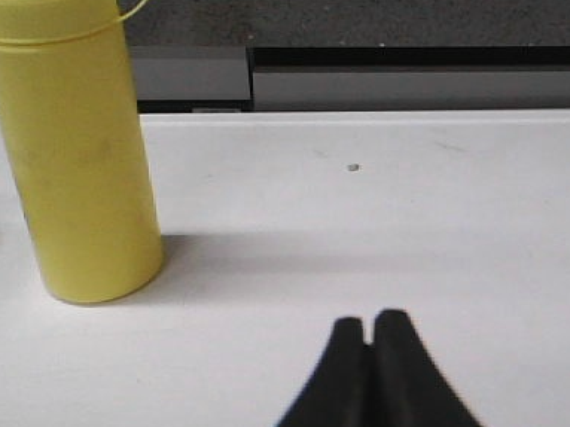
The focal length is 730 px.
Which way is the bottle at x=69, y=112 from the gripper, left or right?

I'd say left.

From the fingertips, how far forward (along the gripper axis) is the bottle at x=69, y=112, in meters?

0.217 m more.

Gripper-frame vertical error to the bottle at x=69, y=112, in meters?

Shift 0.020 m down.

